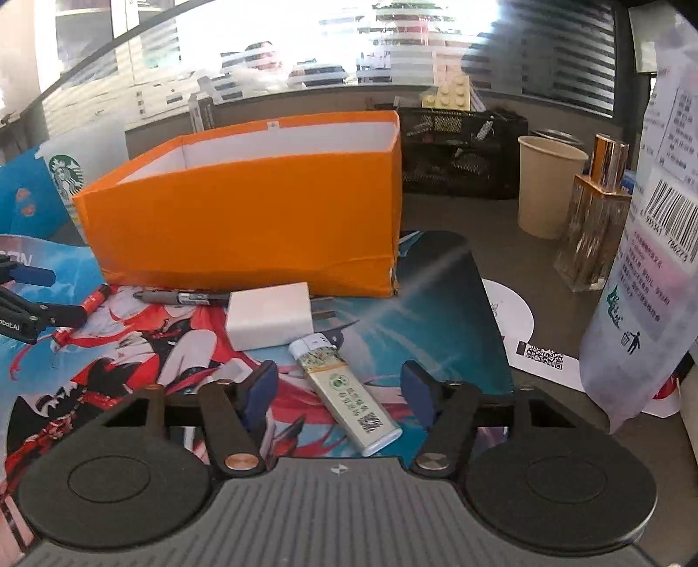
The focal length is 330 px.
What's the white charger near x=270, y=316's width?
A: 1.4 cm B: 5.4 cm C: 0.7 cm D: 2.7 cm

B

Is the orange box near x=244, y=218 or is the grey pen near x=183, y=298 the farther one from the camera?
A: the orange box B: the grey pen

B

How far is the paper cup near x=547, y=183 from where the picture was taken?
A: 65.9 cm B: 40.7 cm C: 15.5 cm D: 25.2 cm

D

